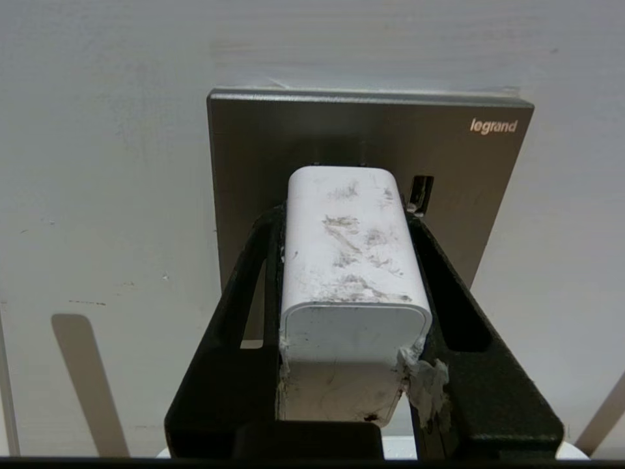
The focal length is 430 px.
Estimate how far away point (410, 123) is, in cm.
11.7
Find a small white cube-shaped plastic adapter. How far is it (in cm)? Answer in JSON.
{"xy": [355, 305], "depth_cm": 8.3}
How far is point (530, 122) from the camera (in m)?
0.128
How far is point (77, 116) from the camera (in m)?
0.122
